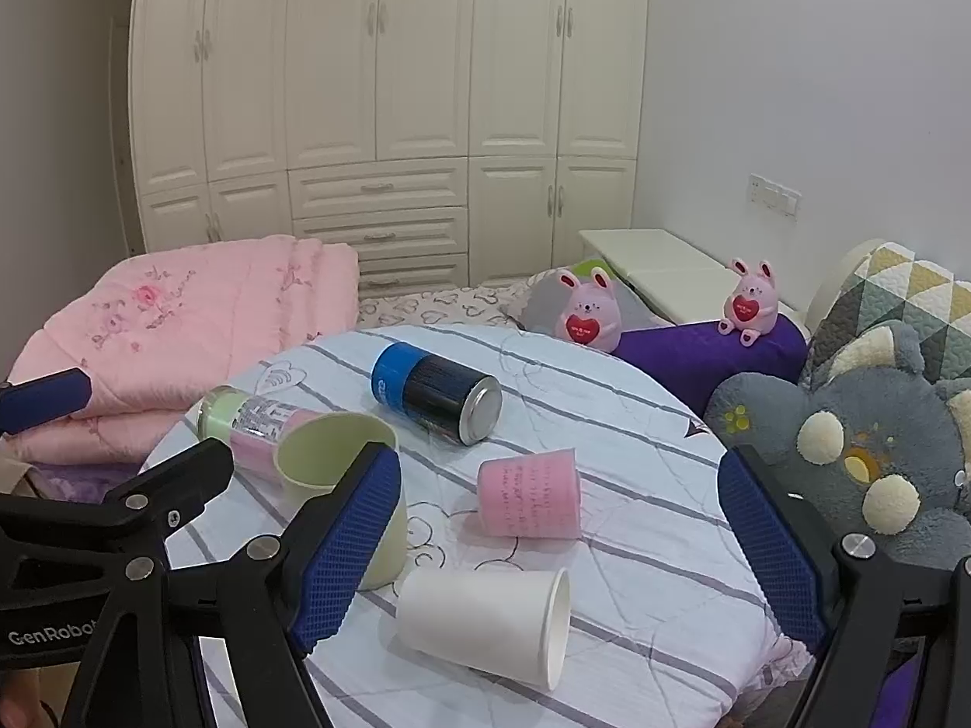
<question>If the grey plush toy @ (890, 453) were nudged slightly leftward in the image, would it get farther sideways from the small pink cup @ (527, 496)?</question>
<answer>no</answer>
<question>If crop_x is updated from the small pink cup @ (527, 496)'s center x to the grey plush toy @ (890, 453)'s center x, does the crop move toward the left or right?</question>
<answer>right</answer>
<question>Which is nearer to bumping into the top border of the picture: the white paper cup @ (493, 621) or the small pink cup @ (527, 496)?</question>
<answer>the small pink cup</answer>
